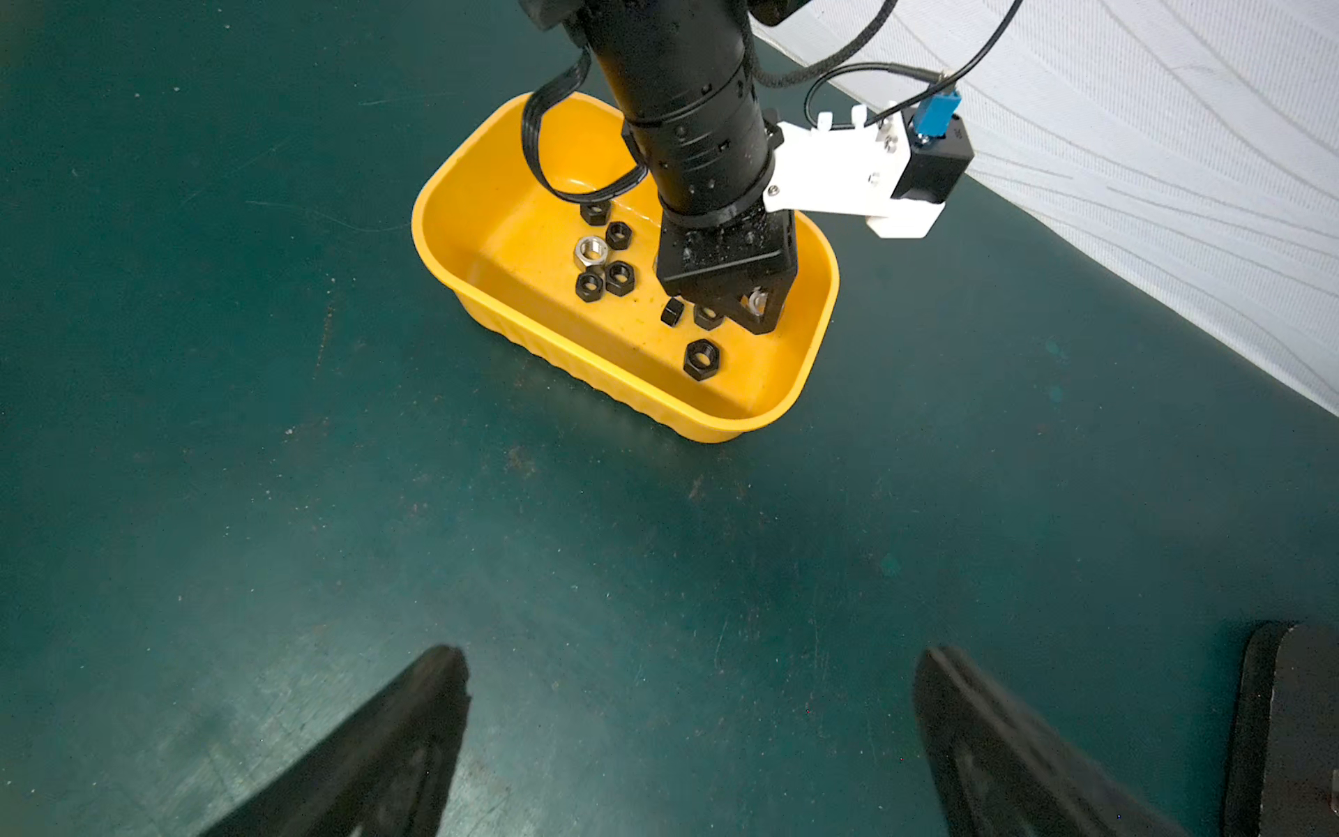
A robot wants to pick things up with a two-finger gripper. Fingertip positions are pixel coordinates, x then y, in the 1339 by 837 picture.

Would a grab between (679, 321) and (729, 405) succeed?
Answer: No

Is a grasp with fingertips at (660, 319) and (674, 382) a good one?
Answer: No

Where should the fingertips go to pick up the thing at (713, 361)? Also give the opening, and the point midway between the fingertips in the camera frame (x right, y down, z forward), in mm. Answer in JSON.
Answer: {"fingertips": [[669, 349], [730, 381]], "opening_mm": 50, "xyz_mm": [12, -30, 343]}

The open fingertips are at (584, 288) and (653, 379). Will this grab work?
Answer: No

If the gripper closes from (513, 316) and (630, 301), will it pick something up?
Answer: No

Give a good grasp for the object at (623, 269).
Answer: [[572, 231], [635, 315]]

